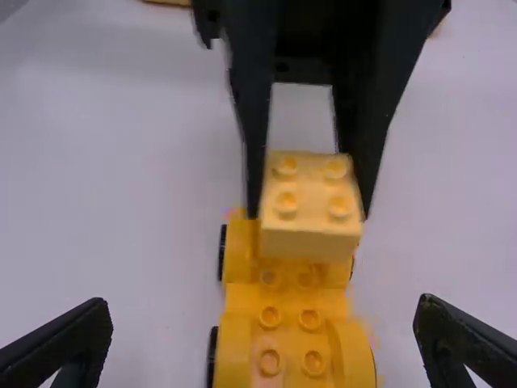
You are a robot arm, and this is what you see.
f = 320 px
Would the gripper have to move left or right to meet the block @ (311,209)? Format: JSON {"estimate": "right"}
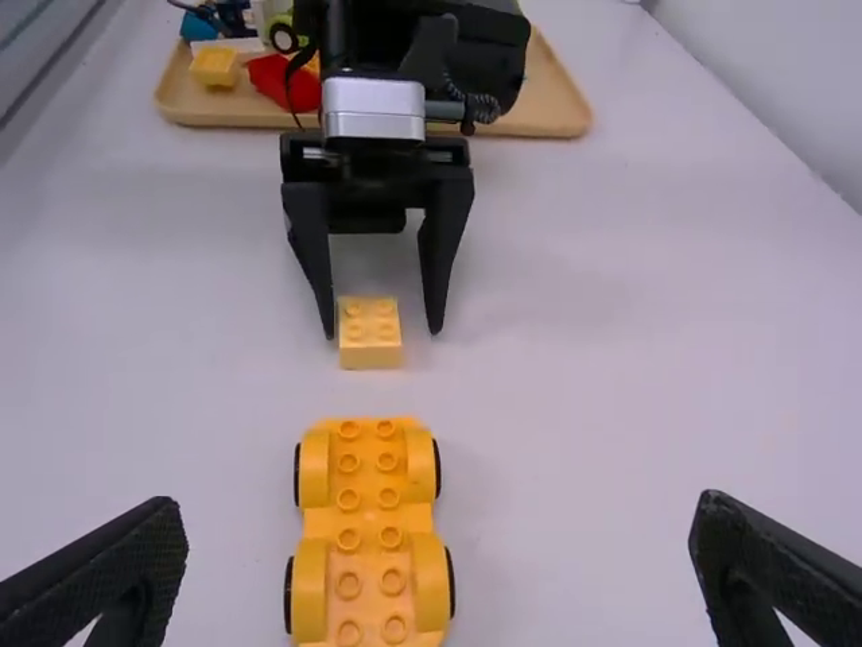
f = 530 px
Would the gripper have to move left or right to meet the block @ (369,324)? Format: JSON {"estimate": "left"}
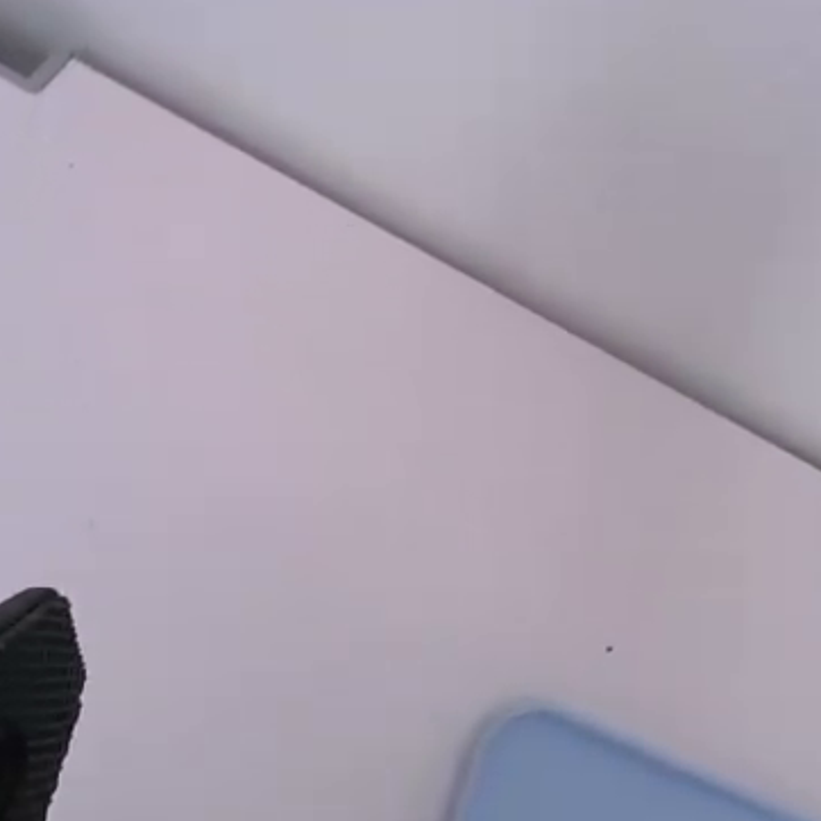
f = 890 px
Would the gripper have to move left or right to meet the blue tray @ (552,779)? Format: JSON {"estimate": "right"}
